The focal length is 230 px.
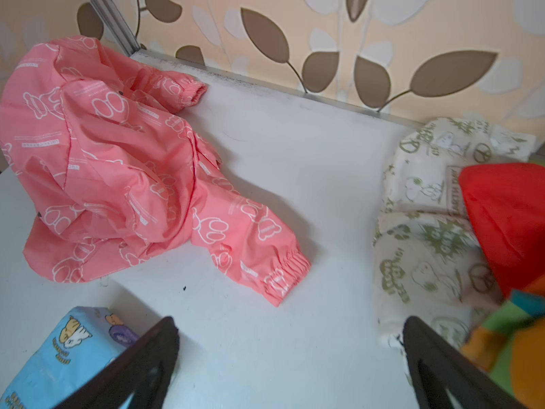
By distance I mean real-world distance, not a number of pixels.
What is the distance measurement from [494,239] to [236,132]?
16.45 inches

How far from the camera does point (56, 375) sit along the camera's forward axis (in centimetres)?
25.8

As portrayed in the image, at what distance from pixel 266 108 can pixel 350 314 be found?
381mm

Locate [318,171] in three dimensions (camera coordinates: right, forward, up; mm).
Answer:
(81, 392, 54)

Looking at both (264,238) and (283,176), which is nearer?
(264,238)

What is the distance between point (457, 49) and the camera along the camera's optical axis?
31.1 cm

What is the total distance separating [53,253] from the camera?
368 mm

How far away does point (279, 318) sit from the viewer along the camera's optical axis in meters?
0.30

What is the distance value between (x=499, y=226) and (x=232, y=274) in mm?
318

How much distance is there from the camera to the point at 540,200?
0.22m

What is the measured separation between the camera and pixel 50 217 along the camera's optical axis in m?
0.35

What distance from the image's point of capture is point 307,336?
0.958ft

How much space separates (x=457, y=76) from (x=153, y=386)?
0.49 metres

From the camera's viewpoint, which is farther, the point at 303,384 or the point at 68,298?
the point at 68,298

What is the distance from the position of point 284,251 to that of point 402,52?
348 millimetres

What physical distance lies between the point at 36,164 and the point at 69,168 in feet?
0.13

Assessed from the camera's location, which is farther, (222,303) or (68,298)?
(68,298)

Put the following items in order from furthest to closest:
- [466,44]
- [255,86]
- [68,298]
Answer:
[255,86], [68,298], [466,44]

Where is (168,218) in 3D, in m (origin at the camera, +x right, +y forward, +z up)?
(-0.144, 0.334, -0.018)

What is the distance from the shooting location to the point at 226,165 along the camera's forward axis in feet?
1.39

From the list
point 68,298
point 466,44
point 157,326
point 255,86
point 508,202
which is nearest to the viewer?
point 157,326

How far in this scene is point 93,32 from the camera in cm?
61.5

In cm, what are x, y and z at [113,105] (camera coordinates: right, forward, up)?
(-20.8, 31.6, 12.3)
